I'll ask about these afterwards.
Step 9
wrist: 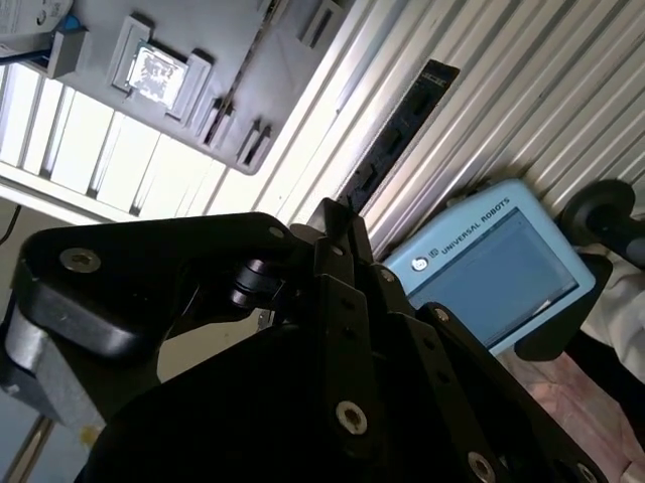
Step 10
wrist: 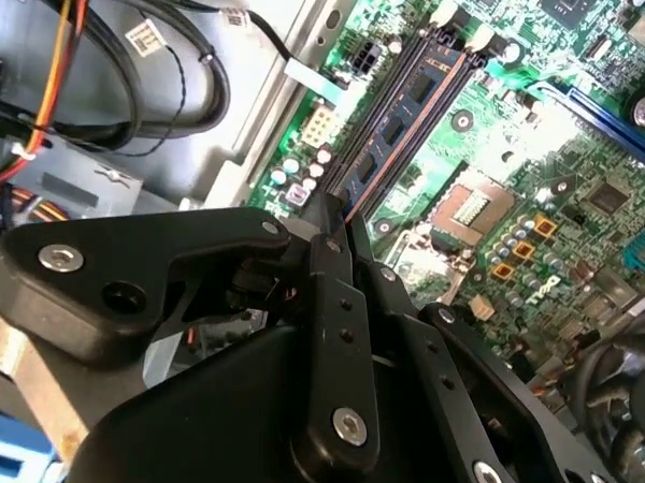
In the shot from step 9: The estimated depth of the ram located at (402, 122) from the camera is 135 millimeters.
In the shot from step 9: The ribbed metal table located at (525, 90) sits 357 millimeters from the camera.
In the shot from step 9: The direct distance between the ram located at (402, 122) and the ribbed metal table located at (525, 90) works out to 288 millimeters.
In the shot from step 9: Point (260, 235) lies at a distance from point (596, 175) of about 440 millimeters.
